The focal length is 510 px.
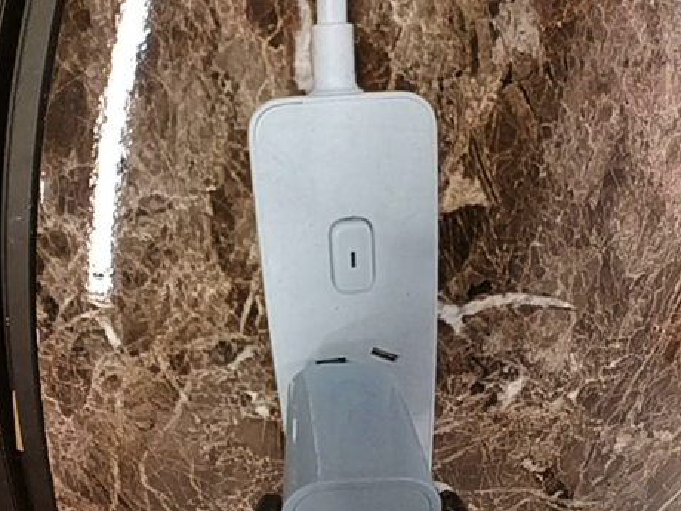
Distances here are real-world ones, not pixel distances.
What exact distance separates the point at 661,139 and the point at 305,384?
0.147 m

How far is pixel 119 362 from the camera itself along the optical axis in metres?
0.152

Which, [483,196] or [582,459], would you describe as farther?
[582,459]

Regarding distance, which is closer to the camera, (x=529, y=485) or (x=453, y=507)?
(x=453, y=507)

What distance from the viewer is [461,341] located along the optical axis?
6.58 inches

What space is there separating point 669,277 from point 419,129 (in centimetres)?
13.4

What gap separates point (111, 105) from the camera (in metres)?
0.127

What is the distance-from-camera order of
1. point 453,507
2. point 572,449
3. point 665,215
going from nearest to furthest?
point 453,507 → point 665,215 → point 572,449

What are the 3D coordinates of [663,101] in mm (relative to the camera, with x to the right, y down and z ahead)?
(114, -55, 149)

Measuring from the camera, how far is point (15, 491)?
164 millimetres

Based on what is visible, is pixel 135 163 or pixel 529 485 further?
pixel 529 485

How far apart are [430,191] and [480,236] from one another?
44 millimetres

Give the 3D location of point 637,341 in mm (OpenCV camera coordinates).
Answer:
(121, 35, 181)

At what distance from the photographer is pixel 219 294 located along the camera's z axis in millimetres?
149

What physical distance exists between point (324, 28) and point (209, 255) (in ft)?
0.234

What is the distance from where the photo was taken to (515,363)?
0.572ft

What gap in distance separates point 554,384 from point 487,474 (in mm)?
48

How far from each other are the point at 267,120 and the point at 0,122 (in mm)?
85

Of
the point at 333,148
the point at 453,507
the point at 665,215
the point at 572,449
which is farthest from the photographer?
the point at 572,449

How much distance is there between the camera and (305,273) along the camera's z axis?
0.121 metres

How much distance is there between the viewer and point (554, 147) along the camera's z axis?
5.86 inches

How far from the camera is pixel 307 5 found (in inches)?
4.94

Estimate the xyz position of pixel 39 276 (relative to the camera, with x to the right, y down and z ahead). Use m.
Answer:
(-0.094, 0.006, 0.139)
